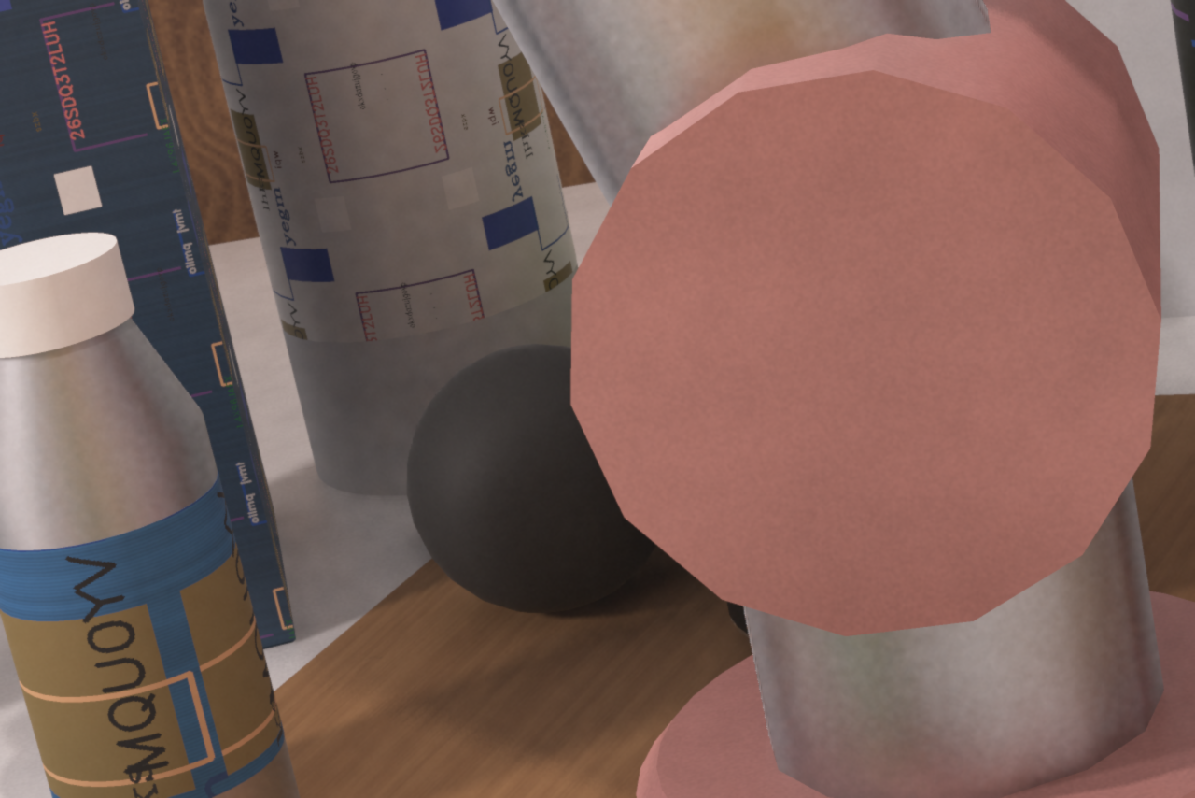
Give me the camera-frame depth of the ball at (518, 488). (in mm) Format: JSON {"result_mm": 589}
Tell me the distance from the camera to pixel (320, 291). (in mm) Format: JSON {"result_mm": 701}
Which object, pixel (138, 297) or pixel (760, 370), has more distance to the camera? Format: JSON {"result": "pixel (138, 297)"}
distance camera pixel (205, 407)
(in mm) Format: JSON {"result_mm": 617}
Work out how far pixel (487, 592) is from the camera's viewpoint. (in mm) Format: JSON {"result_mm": 605}
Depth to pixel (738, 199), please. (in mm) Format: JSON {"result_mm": 387}
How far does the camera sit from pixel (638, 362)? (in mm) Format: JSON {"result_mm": 397}
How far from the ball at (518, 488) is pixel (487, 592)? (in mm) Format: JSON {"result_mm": 28}
